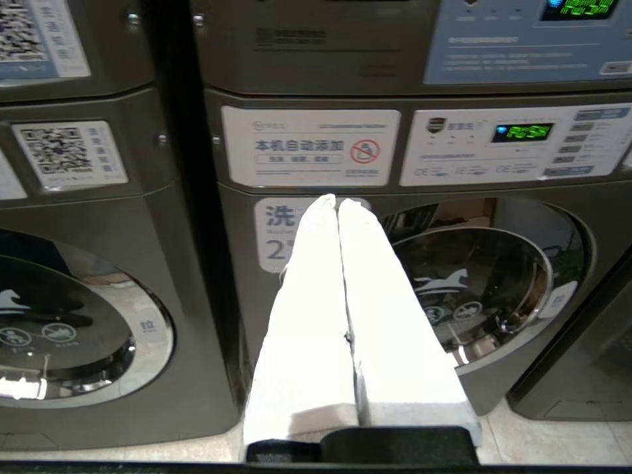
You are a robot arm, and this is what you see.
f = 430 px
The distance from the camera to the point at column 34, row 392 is 32.6 inches.
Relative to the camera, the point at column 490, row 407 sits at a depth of 46.0 inches.
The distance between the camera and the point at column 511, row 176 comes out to 21.7 inches.
